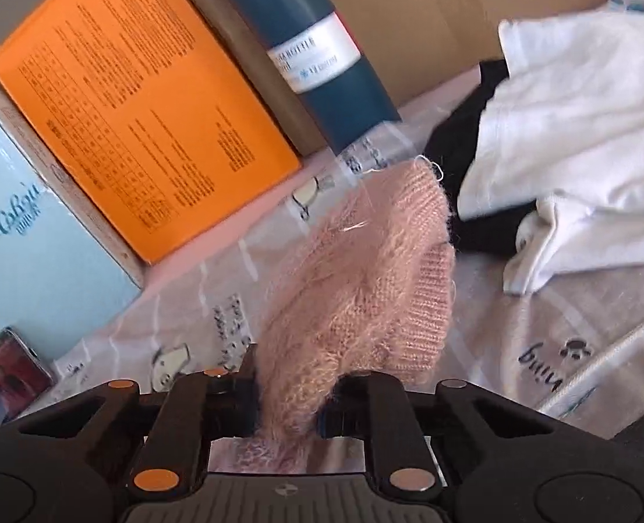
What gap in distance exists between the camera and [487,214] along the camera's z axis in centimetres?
18.6

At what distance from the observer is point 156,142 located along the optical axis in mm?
375

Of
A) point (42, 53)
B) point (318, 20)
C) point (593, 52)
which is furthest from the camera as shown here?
point (42, 53)

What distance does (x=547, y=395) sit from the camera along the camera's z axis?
0.414 feet

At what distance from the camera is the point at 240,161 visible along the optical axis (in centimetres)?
39.6

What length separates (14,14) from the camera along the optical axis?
105.40 inches

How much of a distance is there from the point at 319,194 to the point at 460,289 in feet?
0.485

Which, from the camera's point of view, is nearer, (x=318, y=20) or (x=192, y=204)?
(x=318, y=20)

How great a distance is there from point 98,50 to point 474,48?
0.356 metres

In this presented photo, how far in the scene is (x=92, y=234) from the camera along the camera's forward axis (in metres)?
0.358

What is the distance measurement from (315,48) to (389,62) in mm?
116

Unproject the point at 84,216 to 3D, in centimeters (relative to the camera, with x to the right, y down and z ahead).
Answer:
(-21.9, -4.1, 35.8)

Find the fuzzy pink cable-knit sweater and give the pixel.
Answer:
[356,282]

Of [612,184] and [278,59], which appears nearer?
[612,184]

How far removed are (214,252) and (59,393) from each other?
0.192m

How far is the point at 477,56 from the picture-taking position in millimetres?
379

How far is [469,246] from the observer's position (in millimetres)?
188

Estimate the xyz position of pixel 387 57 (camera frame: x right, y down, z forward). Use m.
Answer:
(0.064, -0.189, 0.372)
